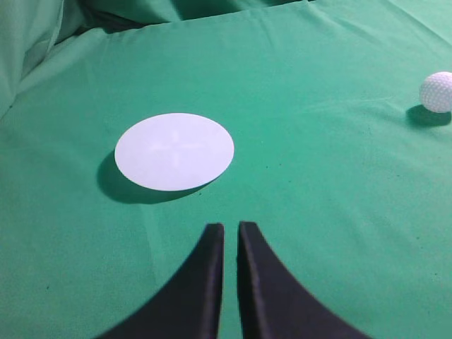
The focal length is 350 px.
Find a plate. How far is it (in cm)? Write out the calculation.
Location: (174, 151)
Endpoints: (114, 152), (234, 152)
Size in the image = 234 - 114 = 120 px
True size ≈ 11.8 cm
Depth = focal length · true size / size in the image = 350 · 11.8 / 120 = 34.4 cm
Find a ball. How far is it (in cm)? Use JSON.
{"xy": [436, 91], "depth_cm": 33.1}
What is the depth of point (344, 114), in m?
0.374
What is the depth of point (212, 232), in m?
0.107
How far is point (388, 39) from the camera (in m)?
0.499
